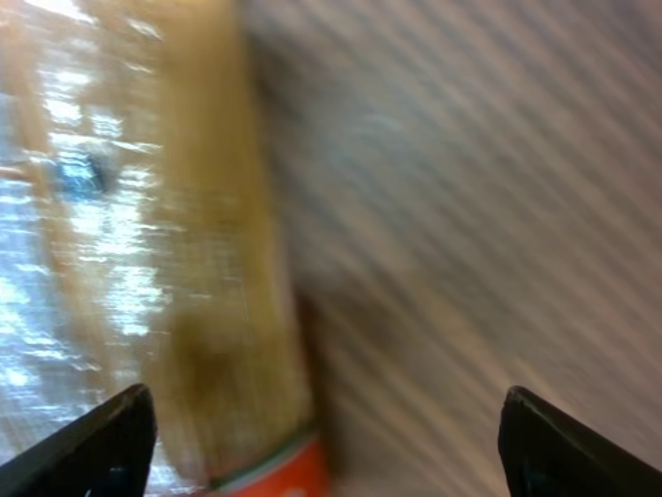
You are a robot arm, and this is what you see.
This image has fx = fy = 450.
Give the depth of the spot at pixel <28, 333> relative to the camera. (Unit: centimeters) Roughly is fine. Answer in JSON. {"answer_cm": 12}
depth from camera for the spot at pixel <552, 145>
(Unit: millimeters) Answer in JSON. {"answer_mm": 135}
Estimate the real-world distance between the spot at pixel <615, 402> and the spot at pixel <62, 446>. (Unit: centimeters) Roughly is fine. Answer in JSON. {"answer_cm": 18}
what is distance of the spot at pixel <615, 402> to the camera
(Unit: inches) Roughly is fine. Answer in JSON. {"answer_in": 6}
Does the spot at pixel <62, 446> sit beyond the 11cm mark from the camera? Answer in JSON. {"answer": false}
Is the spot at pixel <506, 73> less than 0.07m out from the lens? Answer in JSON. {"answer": false}
